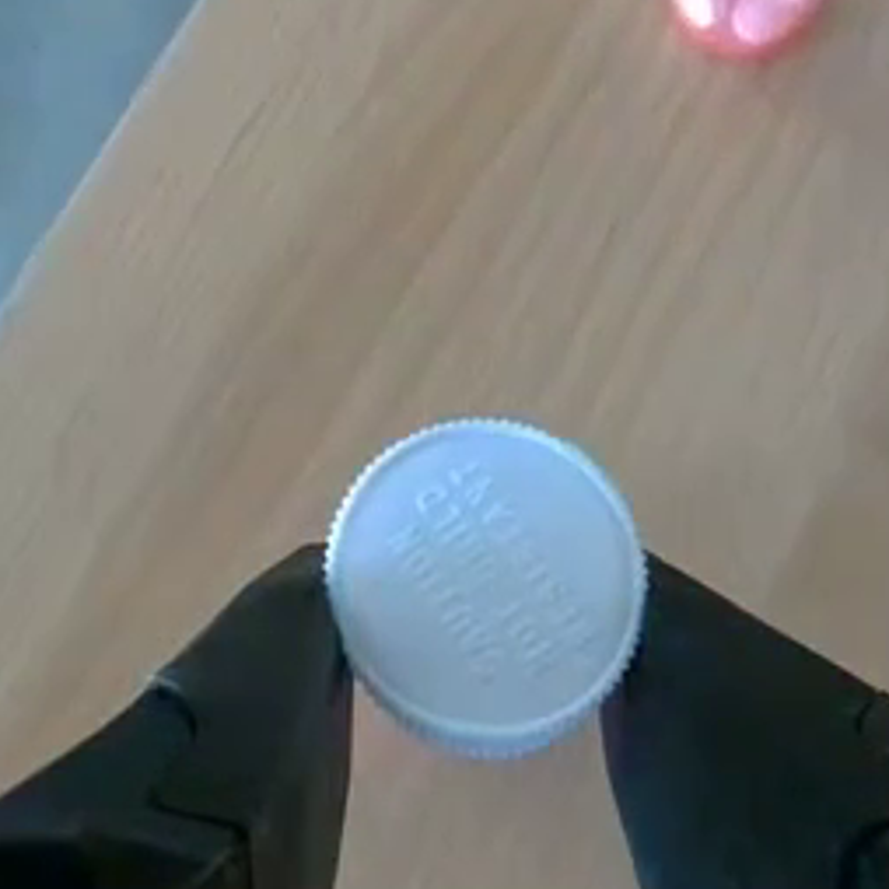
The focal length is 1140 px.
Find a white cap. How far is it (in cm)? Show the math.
Location: (488, 554)
Endpoints: (370, 466), (602, 699)
Apparent span = √((602 − 370)² + (699 − 466)²) = 329 px
Actual span ≈ 2.6 cm
Depth = focal length × actual span / apparent span = 1140 × 2.6 / 329 = 9.0 cm
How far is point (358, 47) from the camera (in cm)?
17.6
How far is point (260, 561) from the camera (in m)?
0.15
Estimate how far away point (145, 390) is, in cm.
16.3
